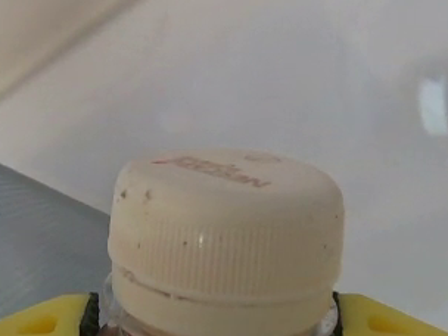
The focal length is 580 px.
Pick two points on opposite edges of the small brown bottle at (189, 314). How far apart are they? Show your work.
Real size ≈ 3.1 cm
Edges: (107, 312), (335, 318)
Size in pixels = √((335 − 107)² + (318 − 312)²) = 228 px
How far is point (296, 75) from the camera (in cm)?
37.9
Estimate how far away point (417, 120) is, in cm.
32.0
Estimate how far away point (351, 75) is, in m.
0.355
